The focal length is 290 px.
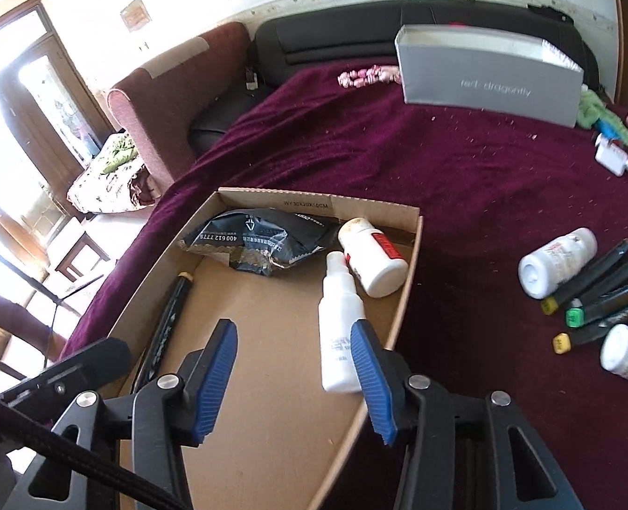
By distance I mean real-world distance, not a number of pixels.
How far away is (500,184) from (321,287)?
20.9 centimetres

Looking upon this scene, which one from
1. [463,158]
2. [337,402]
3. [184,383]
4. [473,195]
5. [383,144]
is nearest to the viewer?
[184,383]

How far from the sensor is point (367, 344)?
0.100 metres

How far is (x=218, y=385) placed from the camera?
87mm

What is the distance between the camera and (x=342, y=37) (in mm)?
1101

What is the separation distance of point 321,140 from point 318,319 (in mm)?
252

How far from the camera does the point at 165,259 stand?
0.238 m

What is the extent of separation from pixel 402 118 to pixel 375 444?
36.4cm

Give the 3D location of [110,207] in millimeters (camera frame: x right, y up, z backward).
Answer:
(-1409, 337, -1617)

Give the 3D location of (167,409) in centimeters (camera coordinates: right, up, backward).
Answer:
(-3.9, -4.3, -6.3)

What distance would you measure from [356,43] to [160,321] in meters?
1.428

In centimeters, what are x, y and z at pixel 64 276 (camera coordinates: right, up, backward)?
(-120.7, -10.7, -100.6)

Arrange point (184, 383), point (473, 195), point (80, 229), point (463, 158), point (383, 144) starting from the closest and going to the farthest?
1. point (184, 383)
2. point (473, 195)
3. point (463, 158)
4. point (383, 144)
5. point (80, 229)

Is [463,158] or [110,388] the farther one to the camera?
[463,158]

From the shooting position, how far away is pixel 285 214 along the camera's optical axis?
230 mm

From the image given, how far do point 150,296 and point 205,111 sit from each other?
1323 millimetres

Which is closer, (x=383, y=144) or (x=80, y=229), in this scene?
(x=383, y=144)

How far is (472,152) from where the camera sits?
27.8cm

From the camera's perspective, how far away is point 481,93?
1.005 ft

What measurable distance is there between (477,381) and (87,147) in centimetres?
337.1

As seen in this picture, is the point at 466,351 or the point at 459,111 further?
the point at 459,111

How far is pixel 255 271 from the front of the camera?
23.6 cm

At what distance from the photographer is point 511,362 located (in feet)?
0.488
